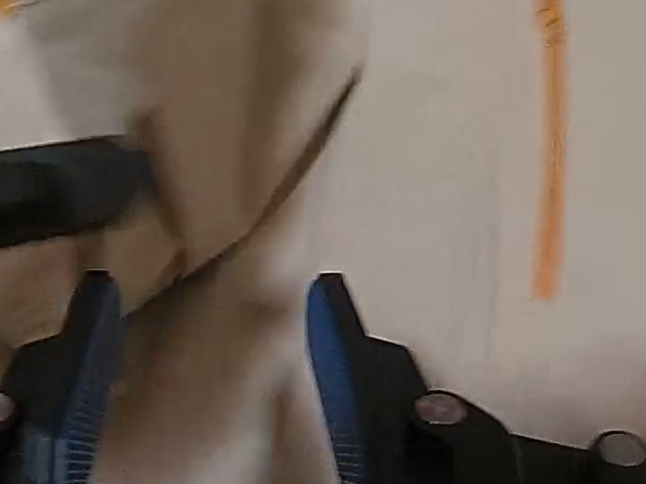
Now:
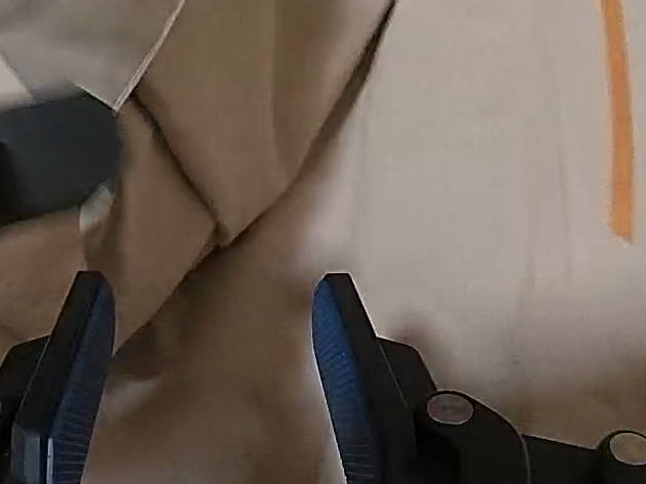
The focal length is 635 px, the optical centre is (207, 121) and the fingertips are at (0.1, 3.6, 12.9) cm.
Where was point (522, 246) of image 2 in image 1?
[454, 301]
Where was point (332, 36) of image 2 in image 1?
[298, 101]
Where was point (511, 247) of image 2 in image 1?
[444, 301]
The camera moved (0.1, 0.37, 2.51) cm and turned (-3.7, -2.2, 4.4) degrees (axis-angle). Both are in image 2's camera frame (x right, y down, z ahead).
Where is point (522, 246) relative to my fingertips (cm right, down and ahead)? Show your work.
In image 1: (454, 301)
Lens distortion: too large to triangulate
Depth by eye ~ 15.7 cm
Right of the camera ~ 8.7 cm
Down from the camera ~ 3.4 cm
From the fingertips = (right, down, depth) - fingertips = (8.7, 3.4, 15.7) - (0.1, 3.6, 12.9) = (8.6, -0.2, 2.8) cm
Between the fingers? no
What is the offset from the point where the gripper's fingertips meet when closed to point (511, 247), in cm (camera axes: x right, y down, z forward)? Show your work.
In image 1: (444, 301)
Lens distortion: too large to triangulate
Depth by eye ~ 15.8 cm
Right of the camera ~ 8.4 cm
Down from the camera ~ 3.5 cm
From the fingertips = (right, down, depth) - fingertips = (8.4, 3.5, 15.8) - (0.1, 3.6, 12.9) = (8.3, -0.1, 2.9) cm
Between the fingers? no
